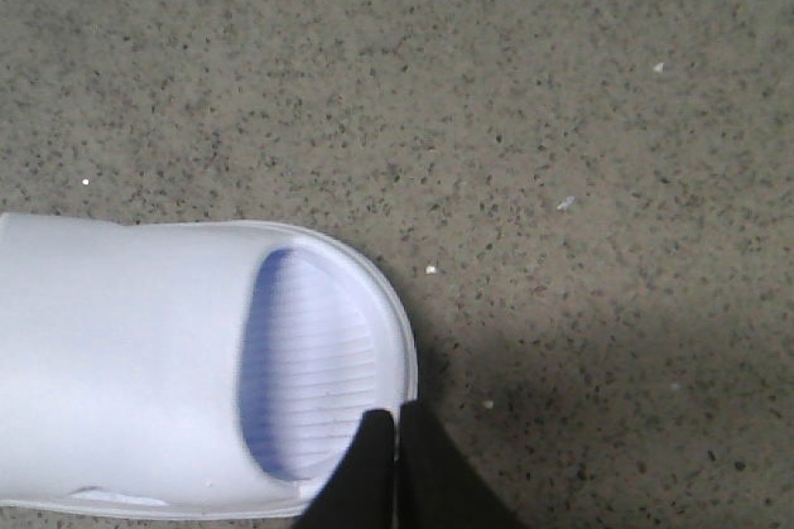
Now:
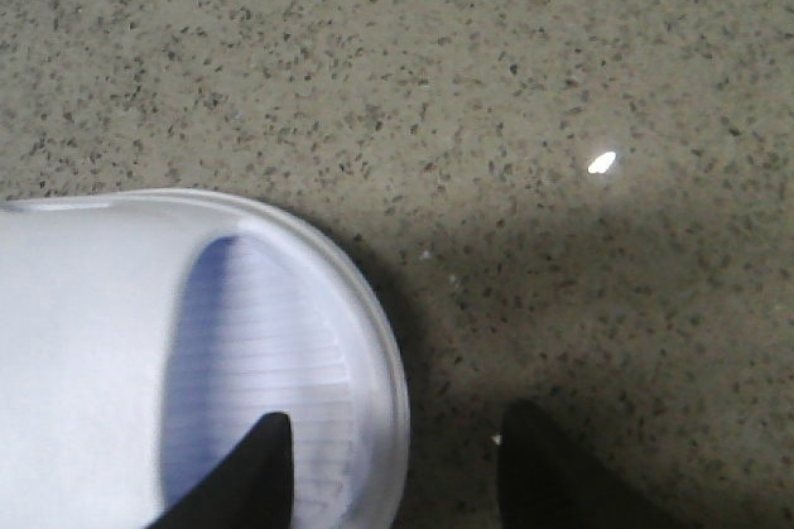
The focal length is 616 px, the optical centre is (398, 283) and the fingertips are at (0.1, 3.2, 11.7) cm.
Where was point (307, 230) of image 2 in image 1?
[344, 246]
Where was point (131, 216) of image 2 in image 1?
[216, 234]
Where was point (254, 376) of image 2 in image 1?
[300, 352]
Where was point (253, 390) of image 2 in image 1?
[299, 362]
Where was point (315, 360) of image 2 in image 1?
[346, 337]
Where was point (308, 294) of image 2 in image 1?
[342, 289]
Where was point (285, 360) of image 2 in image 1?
[324, 339]
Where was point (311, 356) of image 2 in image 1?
[343, 334]
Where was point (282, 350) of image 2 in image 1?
[321, 331]
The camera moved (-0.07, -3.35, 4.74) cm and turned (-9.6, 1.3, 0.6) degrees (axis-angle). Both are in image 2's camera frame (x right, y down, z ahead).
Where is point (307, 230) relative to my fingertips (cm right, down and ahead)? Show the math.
Same point in image 1: (344, 246)
Lens distortion: small
Corrected for the turn = (344, 246) rotated by (9.6, -1.3, -0.6) degrees = (327, 141)
Shift in y = 141 - 230 = -89 px
Pixels from centre = 141 - 283 = -142 px
Depth = (focal length * move down - pixels from centre * move ahead) / shift = (616 * (-3.35) - (-142) * 4.74) / (-89) = (-2063.6 - (-673.08)) / (-89) = -1390.52 / (-89) = 15.6 cm
Right of the camera = (x - centre x) * depth / focal length = (307 - 398) * 15.6 / 616 = -2.3 cm
Down from the camera = (y - centre y) * depth / focal length = (230 - 283) * 15.6 / 616 = -1.3 cm
Offset = (right, down, depth) - fingertips = (-2.3, -1.3, 15.6) - (0.1, 3.2, 11.7) = (-2.4, -4.5, 3.9) cm
Would the fingertips close on that exact spot? no
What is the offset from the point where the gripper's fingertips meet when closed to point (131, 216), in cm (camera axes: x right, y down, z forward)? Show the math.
Same point in image 1: (216, 234)
Lens distortion: small
Corrected for the turn = (216, 234) rotated by (9.6, -1.3, -0.6) degrees = (194, 129)
Shift in y = 129 - 216 = -87 px
Pixels from centre = 129 - 283 = -154 px
Depth = (focal length * move down - pixels from centre * move ahead) / shift = (616 * (-3.35) - (-154) * 4.74) / (-87) = (-2063.6 - (-729.96)) / (-87) = -1333.64 / (-87) = 15.3 cm
Right of the camera = (x - centre x) * depth / focal length = (131 - 398) * 15.3 / 616 = -6.6 cm
Down from the camera = (y - centre y) * depth / focal length = (216 - 283) * 15.3 / 616 = -1.7 cm
Offset = (right, down, depth) - fingertips = (-6.6, -1.7, 15.3) - (0.1, 3.2, 11.7) = (-6.7, -4.9, 3.6) cm
Would the fingertips close on that exact spot? no
